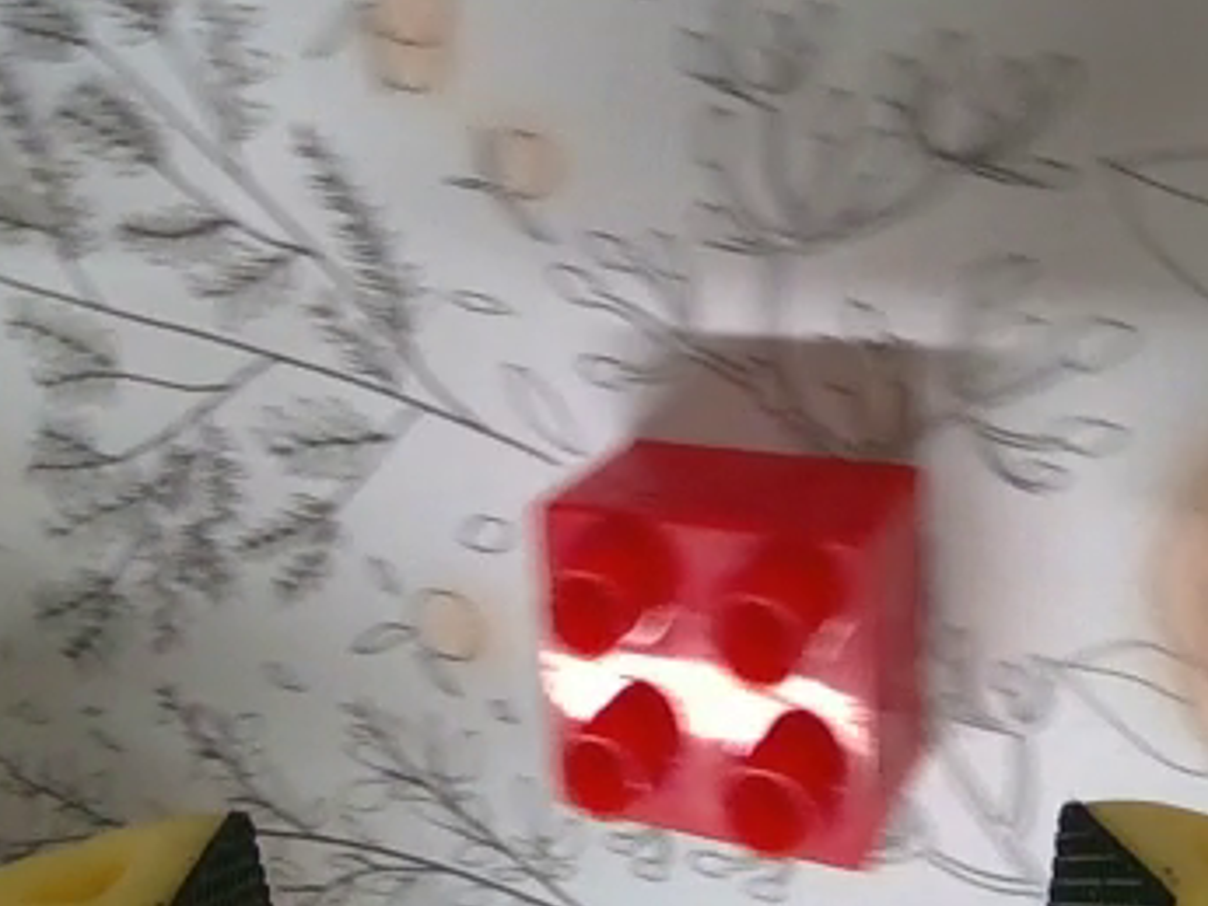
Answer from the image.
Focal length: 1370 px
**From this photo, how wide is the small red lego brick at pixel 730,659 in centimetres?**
3.5

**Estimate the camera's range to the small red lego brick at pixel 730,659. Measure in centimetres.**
11.5

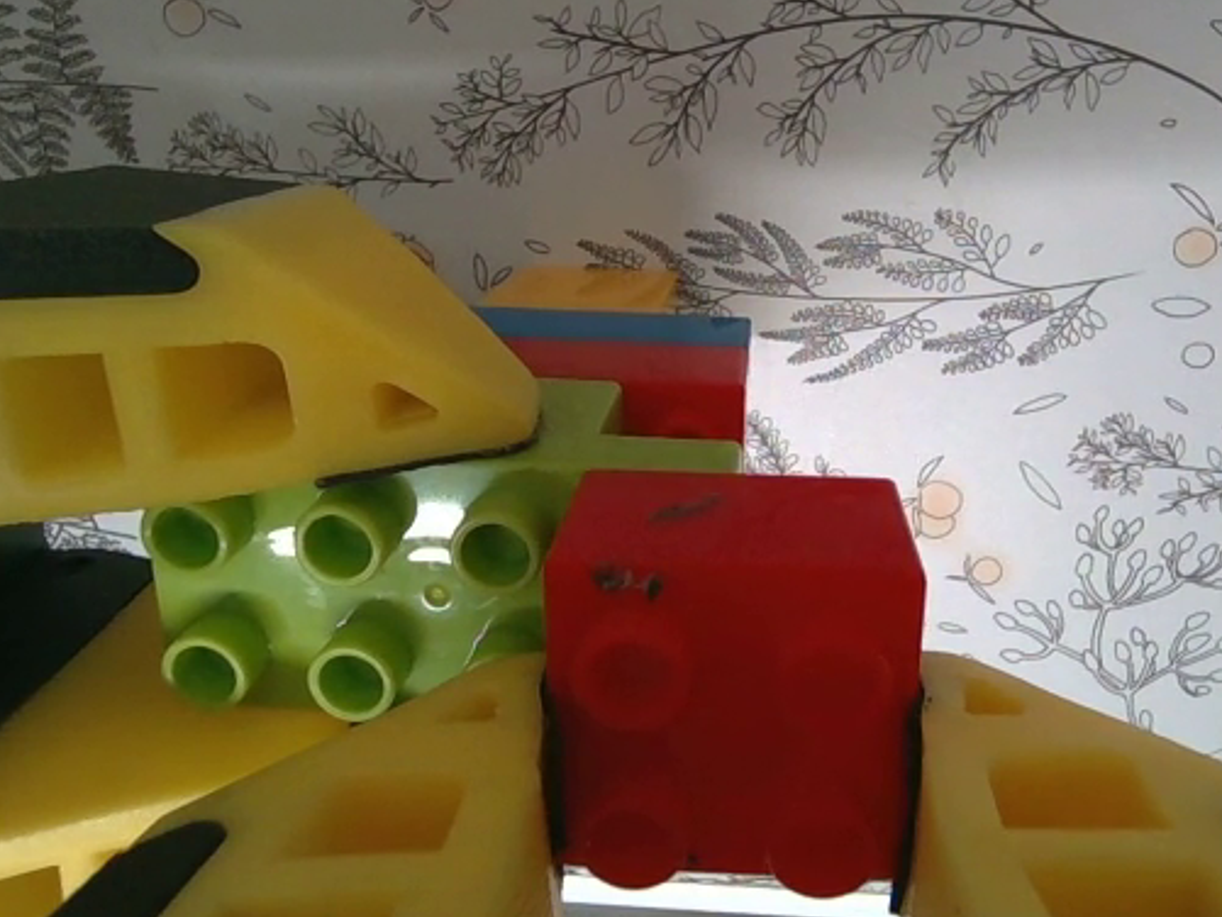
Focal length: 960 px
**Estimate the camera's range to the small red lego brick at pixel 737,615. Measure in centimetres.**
7.5

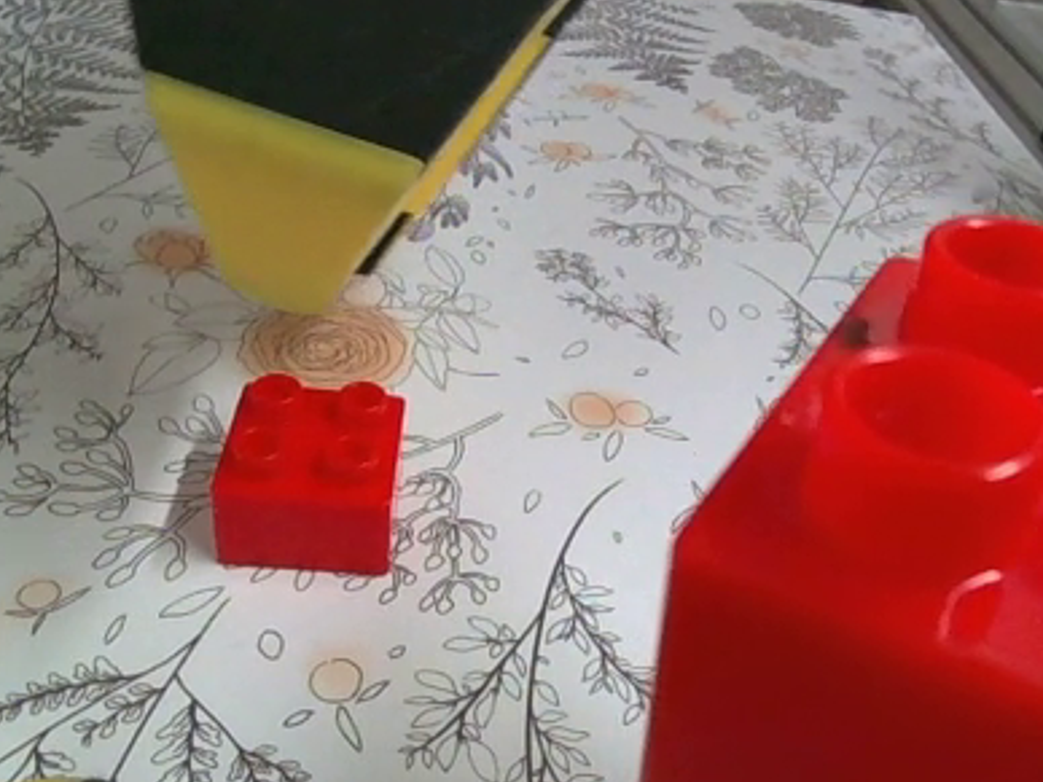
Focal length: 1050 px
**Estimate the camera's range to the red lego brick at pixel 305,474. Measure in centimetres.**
19.0

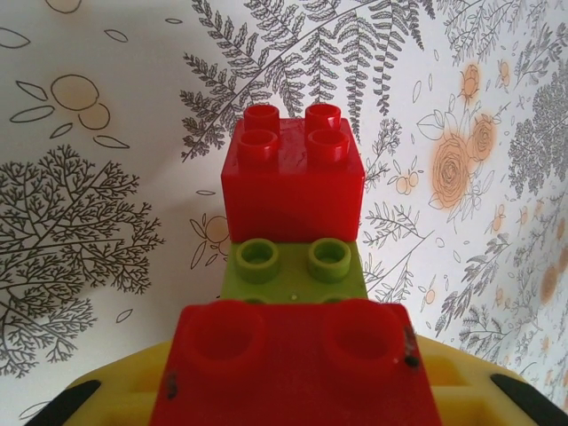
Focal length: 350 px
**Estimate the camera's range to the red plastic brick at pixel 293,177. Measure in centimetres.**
7.5

